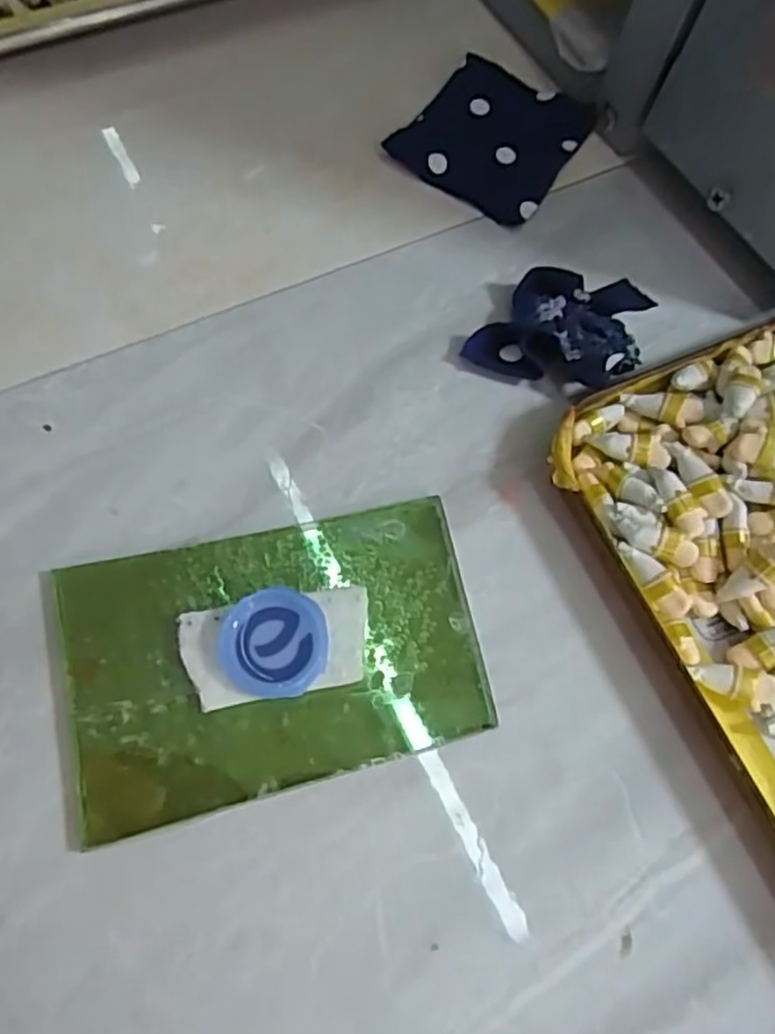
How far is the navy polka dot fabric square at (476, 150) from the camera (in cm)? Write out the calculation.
Opposite edges: (435, 95), (555, 180)
Actual size ≈ 5.4 cm
Size in pixels = sqrt((555 - 435)^2 + (180 - 95)^2) = 147 px
Focal length ≈ 690 px
Depth = focal length * actual size / size in pixels = 690 * 5.4 / 147 = 25.3 cm
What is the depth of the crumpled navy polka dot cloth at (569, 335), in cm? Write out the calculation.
Opposite edges: (470, 335), (640, 364)
Actual size ≈ 5.3 cm
Size in pixels = sqrt((640 - 470)^2 + (364 - 335)^2) = 172 px
Depth = focal length * actual size / size in pixels = 690 * 5.3 / 172 = 21.3 cm
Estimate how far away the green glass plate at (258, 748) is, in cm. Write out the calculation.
Opposite edges: (61, 719), (472, 616)
Actual size ≈ 10.7 cm
Size in pixels = sqrt((472 - 61)^2 + (719 - 616)^2) = 424 px
Depth = focal length * actual size / size in pixels = 690 * 10.7 / 424 = 17.4 cm
